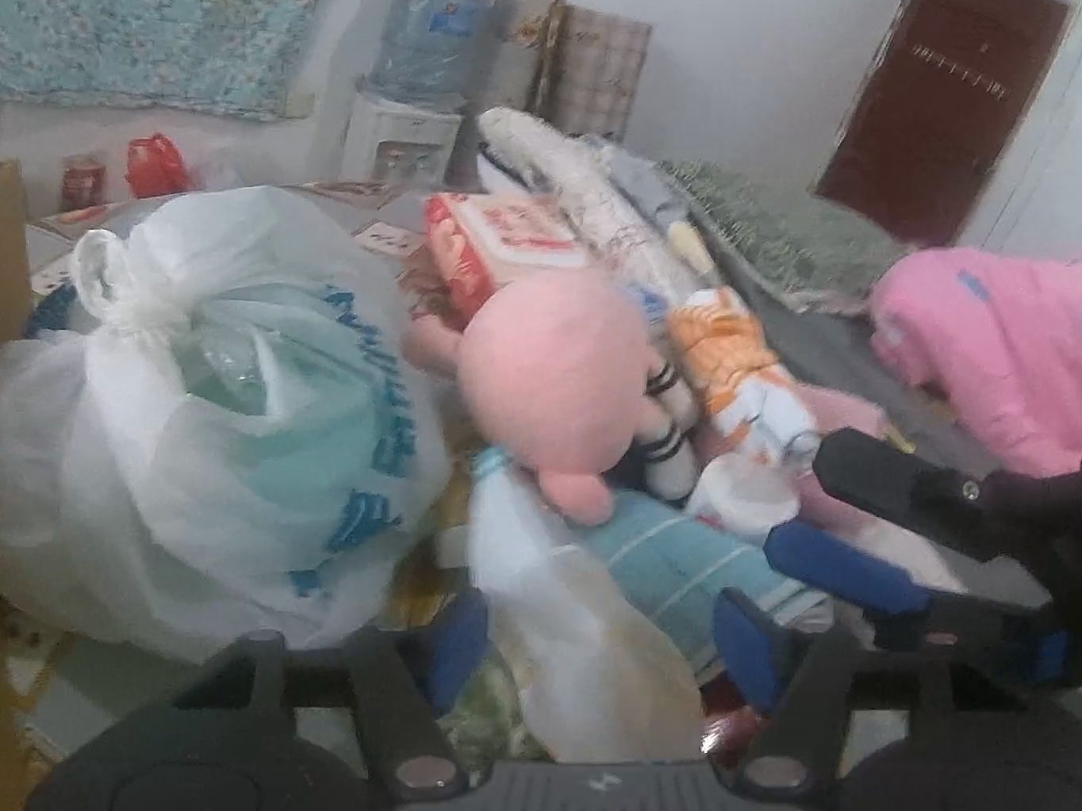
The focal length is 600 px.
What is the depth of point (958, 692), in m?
0.075
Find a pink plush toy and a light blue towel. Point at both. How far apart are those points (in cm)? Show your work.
Pink plush toy: at (558, 369), depth ≈ 23.3 cm
Light blue towel: at (669, 563), depth ≈ 24.0 cm
Difference in the image plane ≈ 8.9 cm
Depth difference = 24.0 - 23.3 = 0.7 cm
Straight-line distance = √(difference in the image plane² + depth difference²) = √(8.9² + 0.7²) = 8.9 cm
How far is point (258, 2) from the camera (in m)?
1.053
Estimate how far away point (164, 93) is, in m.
1.084
